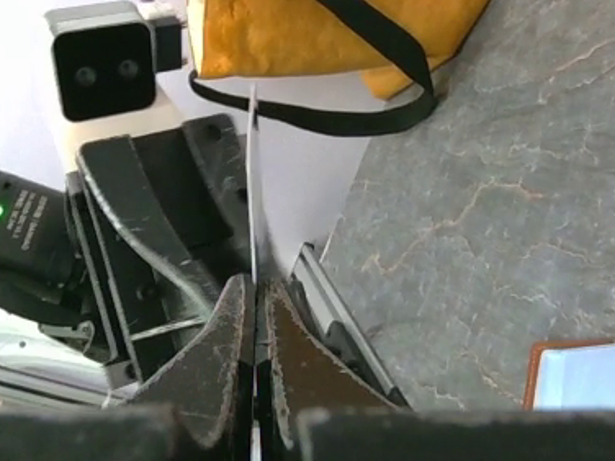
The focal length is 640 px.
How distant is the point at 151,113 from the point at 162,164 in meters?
0.050

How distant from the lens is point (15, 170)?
760 millimetres

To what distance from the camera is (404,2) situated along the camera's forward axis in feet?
1.846

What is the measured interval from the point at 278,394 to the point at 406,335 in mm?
459

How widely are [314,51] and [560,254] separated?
0.952 feet

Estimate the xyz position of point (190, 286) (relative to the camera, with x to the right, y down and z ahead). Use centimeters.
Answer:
(-3.8, 1.8, 20.6)

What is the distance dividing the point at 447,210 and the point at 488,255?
83 mm

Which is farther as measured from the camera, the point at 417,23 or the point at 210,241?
the point at 417,23

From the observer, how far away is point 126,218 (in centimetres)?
22.4

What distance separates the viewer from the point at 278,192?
2.711 ft

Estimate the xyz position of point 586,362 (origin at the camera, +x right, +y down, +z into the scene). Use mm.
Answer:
(140, 66, 332)

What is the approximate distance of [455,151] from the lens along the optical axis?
54.9 cm

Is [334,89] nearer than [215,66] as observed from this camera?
No

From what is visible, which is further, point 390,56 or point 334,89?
point 334,89

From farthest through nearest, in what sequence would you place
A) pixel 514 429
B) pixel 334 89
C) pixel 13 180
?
pixel 334 89 → pixel 13 180 → pixel 514 429

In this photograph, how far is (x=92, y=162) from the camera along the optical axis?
23.6cm

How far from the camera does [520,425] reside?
3.5 cm

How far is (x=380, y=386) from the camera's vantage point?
1.777 ft

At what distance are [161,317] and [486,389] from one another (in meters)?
0.254

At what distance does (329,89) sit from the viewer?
78.3cm

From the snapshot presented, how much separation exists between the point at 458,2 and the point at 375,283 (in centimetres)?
26.5

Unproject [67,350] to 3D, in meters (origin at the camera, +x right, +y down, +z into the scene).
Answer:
(-0.196, 0.098, 0.514)

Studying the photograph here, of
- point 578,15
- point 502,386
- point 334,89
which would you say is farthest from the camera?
point 334,89
